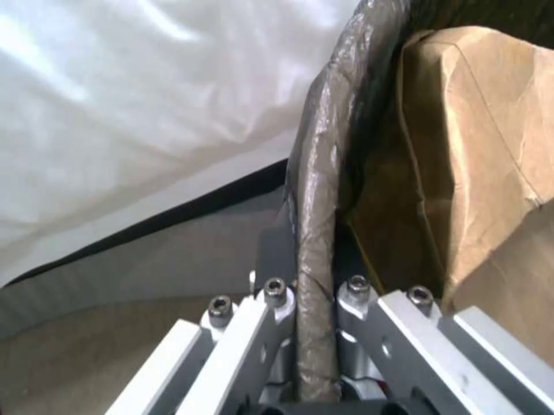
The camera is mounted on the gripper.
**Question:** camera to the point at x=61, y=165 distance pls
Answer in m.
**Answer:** Approximately 0.314 m.

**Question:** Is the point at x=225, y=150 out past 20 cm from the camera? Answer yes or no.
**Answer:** Yes.

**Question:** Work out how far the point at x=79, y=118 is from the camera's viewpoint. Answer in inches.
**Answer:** Approximately 11.5 in.

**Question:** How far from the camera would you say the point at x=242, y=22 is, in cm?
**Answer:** Approximately 27.5 cm.

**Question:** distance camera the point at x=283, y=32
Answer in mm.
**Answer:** Approximately 287 mm.

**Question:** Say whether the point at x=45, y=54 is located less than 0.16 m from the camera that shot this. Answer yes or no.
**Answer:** No.

